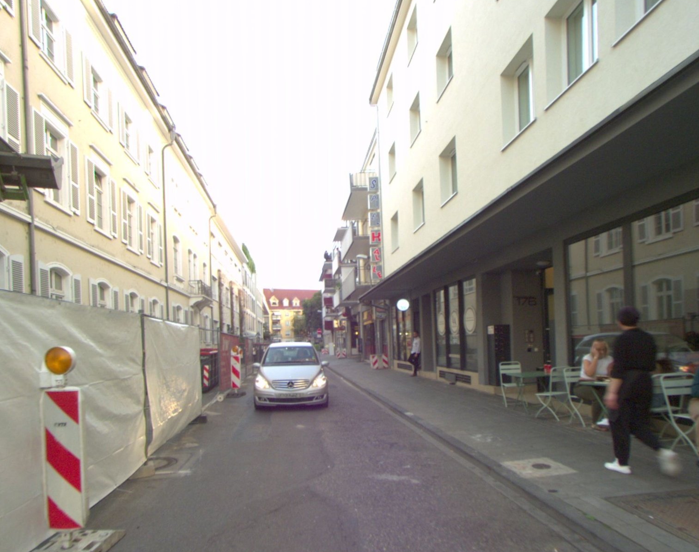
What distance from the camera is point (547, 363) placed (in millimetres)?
8529

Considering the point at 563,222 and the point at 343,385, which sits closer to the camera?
the point at 563,222

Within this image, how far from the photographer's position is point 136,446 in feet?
14.4

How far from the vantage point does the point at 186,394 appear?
261 inches

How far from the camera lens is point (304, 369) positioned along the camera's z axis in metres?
9.93

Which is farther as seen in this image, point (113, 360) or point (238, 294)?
point (238, 294)

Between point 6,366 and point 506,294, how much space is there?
34.5 ft

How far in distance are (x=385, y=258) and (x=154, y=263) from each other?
448 inches

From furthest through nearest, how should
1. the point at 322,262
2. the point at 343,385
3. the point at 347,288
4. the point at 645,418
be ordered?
1. the point at 322,262
2. the point at 347,288
3. the point at 343,385
4. the point at 645,418

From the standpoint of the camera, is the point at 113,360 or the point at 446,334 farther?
the point at 446,334

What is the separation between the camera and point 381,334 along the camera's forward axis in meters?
24.5

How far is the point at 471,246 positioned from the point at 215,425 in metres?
6.67

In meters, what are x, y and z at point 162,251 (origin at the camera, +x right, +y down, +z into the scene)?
(-9.71, -1.22, 21.61)

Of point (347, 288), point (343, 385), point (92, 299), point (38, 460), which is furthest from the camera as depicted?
point (347, 288)

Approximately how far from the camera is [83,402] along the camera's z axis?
338 centimetres

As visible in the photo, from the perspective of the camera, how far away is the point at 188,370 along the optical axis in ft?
23.0

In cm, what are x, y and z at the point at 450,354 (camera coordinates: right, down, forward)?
(322, 254, 1357)

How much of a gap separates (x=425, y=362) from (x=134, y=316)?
12415 millimetres

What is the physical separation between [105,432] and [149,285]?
17.1 m

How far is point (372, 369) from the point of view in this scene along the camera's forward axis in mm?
22263

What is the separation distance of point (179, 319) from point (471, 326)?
18515 millimetres

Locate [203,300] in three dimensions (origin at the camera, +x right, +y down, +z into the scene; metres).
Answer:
(-9.59, 1.61, 26.87)

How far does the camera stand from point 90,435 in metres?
3.00
